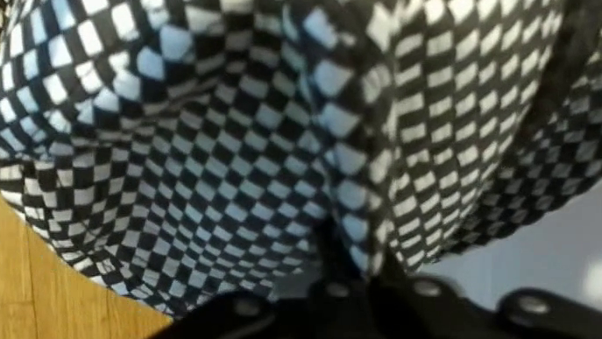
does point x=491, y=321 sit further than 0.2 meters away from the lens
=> No.
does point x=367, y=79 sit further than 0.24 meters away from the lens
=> No.
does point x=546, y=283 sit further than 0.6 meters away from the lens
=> No.
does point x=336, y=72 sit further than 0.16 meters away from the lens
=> No.
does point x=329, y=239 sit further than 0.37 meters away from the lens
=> No.
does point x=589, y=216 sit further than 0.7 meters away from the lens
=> No.
